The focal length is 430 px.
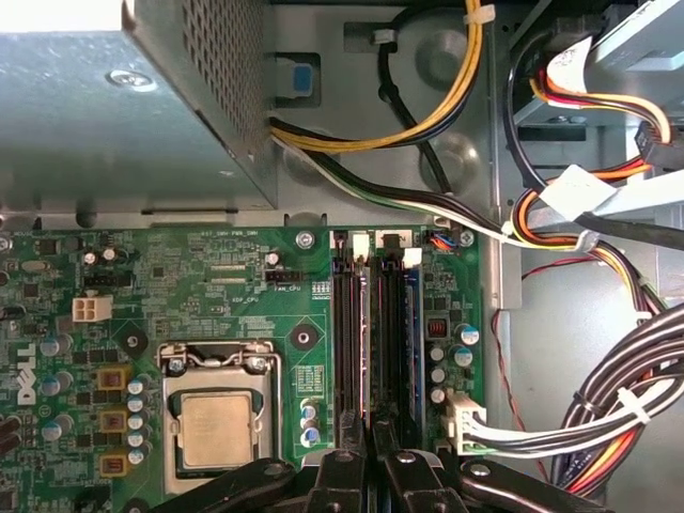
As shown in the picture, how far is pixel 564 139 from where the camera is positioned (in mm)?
202

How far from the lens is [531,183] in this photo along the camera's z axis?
0.444ft

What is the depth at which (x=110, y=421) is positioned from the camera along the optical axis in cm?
17.9

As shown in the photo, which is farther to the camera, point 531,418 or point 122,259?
point 531,418

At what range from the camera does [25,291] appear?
0.184m

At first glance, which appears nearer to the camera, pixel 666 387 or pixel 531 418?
pixel 666 387

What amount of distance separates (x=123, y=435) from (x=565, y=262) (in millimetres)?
221

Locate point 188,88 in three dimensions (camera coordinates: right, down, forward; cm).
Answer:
(-2.5, -2.9, 6.9)

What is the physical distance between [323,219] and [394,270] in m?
0.045

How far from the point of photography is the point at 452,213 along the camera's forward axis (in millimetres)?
186

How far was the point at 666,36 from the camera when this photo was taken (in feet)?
0.406

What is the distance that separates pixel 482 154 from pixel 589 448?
13.2 centimetres

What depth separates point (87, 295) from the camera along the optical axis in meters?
0.185

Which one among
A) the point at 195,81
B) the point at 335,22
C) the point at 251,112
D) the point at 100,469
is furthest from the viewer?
the point at 335,22

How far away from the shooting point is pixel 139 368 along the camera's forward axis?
18.5 cm

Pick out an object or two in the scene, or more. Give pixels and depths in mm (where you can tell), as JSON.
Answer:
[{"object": "ram", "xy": [364, 342]}, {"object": "blue-green strip", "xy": [413, 342], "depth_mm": 166}, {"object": "cables", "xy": [597, 395]}, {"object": "white latches", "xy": [360, 247], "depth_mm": 175}, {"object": "grey supply box", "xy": [127, 119], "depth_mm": 77}, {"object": "CPU", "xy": [217, 428], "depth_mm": 182}]

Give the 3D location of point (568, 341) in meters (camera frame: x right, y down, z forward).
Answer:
(0.114, 0.040, 0.210)

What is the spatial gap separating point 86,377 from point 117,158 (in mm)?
125
